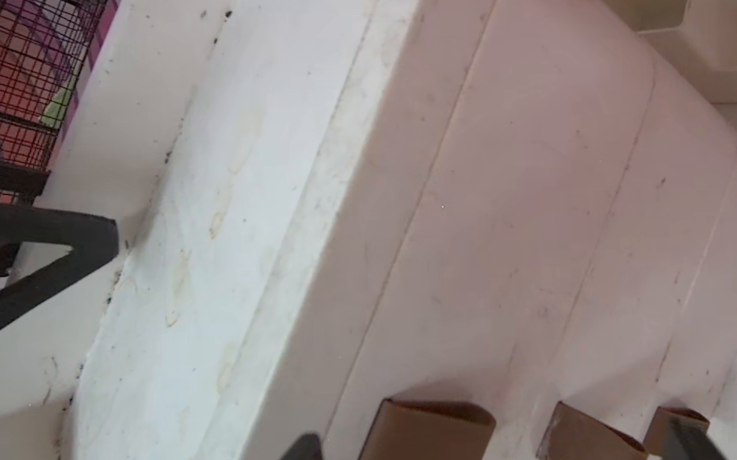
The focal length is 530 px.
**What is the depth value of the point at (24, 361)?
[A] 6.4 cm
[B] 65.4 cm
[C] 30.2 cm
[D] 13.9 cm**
C

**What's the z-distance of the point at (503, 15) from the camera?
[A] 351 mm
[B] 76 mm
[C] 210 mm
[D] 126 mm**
D

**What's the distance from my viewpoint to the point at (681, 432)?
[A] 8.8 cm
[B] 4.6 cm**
A

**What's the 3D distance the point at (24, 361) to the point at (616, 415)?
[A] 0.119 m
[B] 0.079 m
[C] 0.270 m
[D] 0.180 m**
C

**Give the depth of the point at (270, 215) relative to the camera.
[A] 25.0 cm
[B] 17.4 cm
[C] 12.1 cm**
B

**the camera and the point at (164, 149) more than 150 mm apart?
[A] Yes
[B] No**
A

